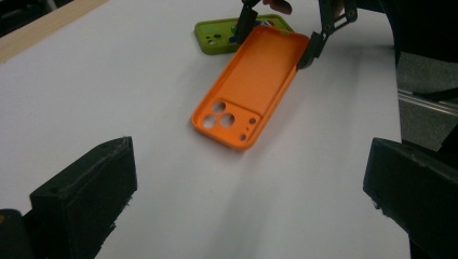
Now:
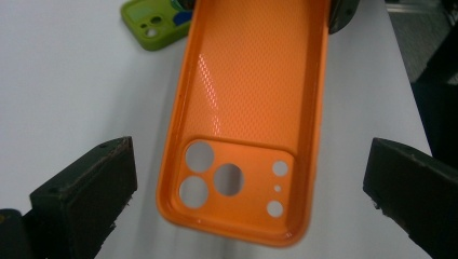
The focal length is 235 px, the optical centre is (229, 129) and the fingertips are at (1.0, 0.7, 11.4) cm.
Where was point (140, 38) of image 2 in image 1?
[203, 44]
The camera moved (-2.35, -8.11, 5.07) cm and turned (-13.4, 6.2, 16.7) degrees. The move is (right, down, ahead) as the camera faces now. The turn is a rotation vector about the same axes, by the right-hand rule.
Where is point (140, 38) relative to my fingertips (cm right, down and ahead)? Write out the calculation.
Same point in image 1: (203, 44)
Lens distortion: small
Corrected for the turn = (203, 44) rotated by (13.4, -6.2, -16.7) degrees = (137, -10)
Shift in y = -10 − 38 = -48 px
Pixels from centre = -10 − 129 = -139 px
Depth = (focal length × move down − pixels from centre × move ahead) / shift = (235 × (-8.11) − (-139) × 5.07) / (-48) = (-1905.85 − (-704.73)) / (-48) = -1201.12 / (-48) = 25.0 cm
Right of the camera = (x − centre x) × depth / focal length = (140 − 229) × 25.0 / 235 = -9.5 cm
Down from the camera = (y − centre y) × depth / focal length = (38 − 129) × 25.0 / 235 = -9.7 cm
Offset = (right, down, depth) − fingertips = (-9.5, -9.7, 25.0) − (1.0, 0.7, 11.4) = (-10.5, -10.4, 13.6) cm
Would closing now pinch that exact spot? no
